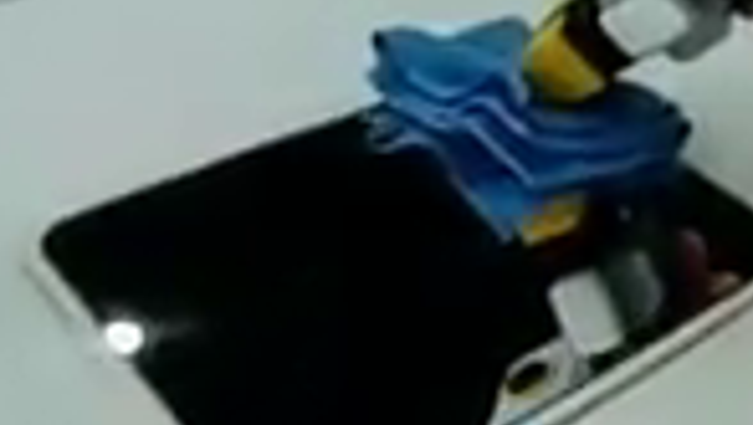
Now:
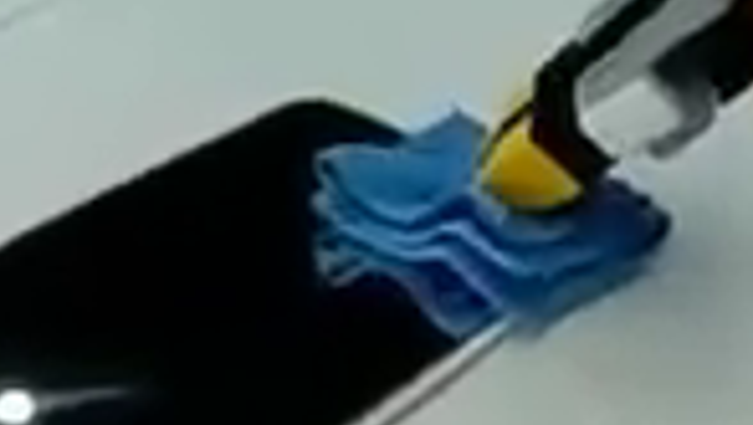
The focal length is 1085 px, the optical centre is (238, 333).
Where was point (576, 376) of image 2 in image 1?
out of view
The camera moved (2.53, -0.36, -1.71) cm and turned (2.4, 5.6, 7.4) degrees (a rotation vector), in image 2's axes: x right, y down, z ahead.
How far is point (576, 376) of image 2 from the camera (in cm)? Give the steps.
In image 1: out of view, so can't triangulate
Depth by eye ≈ 34.6 cm
